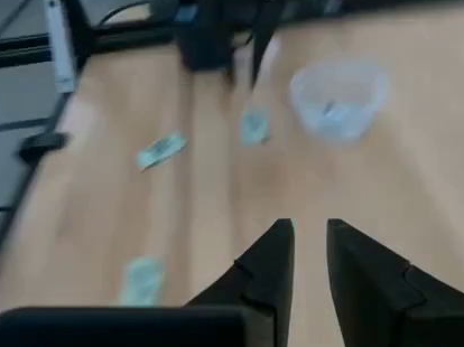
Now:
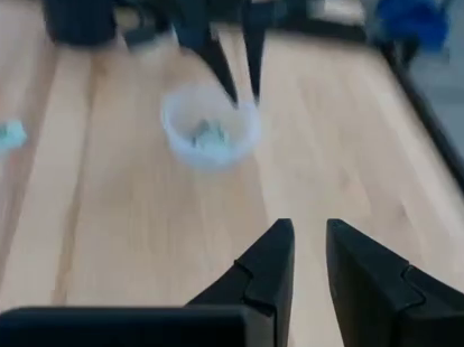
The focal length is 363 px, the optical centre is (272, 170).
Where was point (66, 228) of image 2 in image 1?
[230, 208]
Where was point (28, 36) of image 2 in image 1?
[168, 73]
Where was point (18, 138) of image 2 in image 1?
[177, 144]
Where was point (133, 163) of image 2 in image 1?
[274, 148]
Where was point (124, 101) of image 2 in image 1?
[253, 101]
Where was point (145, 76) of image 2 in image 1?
[265, 78]
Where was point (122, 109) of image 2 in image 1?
[253, 107]
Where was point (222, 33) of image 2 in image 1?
[324, 26]
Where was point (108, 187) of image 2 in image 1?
[257, 170]
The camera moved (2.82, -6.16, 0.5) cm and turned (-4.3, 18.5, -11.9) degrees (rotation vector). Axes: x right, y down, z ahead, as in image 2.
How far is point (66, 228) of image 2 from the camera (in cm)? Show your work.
In image 1: (230, 208)
Lens distortion: small
With the camera's turn undone = (230, 208) rotated by (4.3, -18.5, 11.9) degrees = (98, 160)
Disparity in y = 160 - 228 = -68 px
Pixels from centre = 160 - 170 = -10 px
Depth = (focal length * move down - pixels from centre * move ahead) / disparity = (363 * (-6.16) - (-10) * 0.5) / (-68) = (-2236.08 - (-5)) / (-68) = -2231.08 / (-68) = 32.8 cm
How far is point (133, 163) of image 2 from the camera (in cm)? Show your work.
In image 1: (274, 148)
Lens distortion: small
With the camera's turn undone = (274, 148) rotated by (4.3, -18.5, 11.9) degrees = (161, 107)
Disparity in y = 107 - 163 = -56 px
Pixels from centre = 107 - 170 = -63 px
Depth = (focal length * move down - pixels from centre * move ahead) / disparity = (363 * (-6.16) - (-63) * 0.5) / (-56) = (-2236.08 - (-31.5)) / (-56) = -2204.58 / (-56) = 39.4 cm
